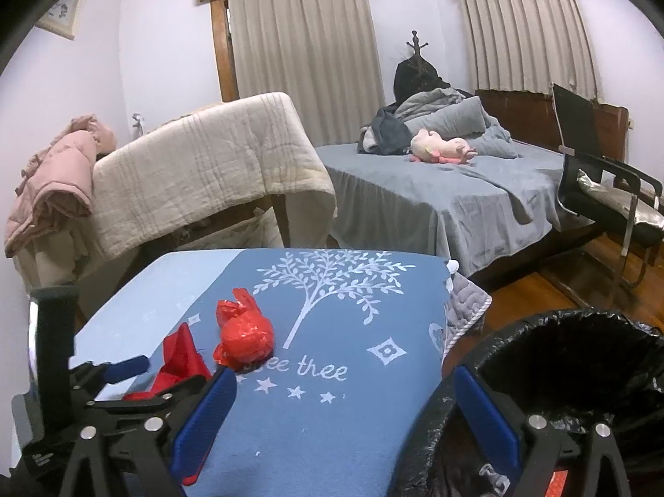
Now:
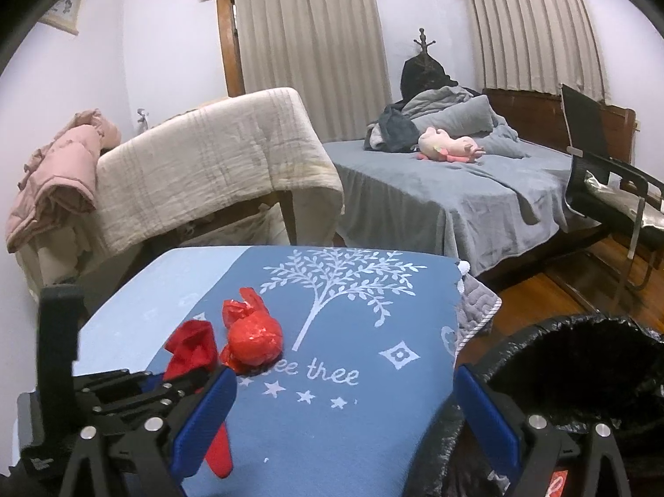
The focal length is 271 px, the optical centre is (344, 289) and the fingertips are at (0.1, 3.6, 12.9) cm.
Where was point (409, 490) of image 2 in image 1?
[396, 481]
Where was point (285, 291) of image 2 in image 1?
[277, 292]
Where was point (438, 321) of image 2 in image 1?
[426, 318]
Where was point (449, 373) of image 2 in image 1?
[437, 369]
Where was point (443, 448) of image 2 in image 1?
[429, 439]
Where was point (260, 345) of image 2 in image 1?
[251, 342]
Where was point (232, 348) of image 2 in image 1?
[225, 346]
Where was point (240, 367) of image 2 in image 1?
[233, 364]
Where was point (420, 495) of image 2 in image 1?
[406, 485]
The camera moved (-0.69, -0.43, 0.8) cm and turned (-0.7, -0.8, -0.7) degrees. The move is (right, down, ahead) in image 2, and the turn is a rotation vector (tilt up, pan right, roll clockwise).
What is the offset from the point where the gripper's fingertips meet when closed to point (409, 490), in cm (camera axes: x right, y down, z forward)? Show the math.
Match in image 1: (396, 481)
Lens distortion: too large to triangulate
Depth ~ 12.1 cm
Right of the camera ~ 3.8 cm
Down from the camera ~ 11.6 cm
From the fingertips = (right, down, depth) - fingertips = (3.8, 11.6, 12.1) - (0.1, 3.6, 12.9) = (3.7, 8.0, -0.8) cm
Between the fingers? no
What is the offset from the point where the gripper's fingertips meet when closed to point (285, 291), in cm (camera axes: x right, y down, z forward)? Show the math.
Match in image 1: (277, 292)
Lens distortion: small
With the camera's turn undone = (277, 292) rotated by (0.7, 0.8, 0.7) degrees = (281, 288)
Parallax in x = 281 - 285 = -4 px, too small to triangulate
Depth ~ 32.0 cm
Right of the camera = (x - centre x) * depth / focal length = (285 - 344) * 32.0 / 271 = -7.0 cm
Down from the camera = (y - centre y) * depth / focal length = (291 - 289) * 32.0 / 271 = 0.2 cm
From the fingertips = (right, down, depth) - fingertips = (-7.0, 0.2, 32.0) - (0.1, 3.6, 12.9) = (-7.1, -3.4, 19.1) cm
Between the fingers? no
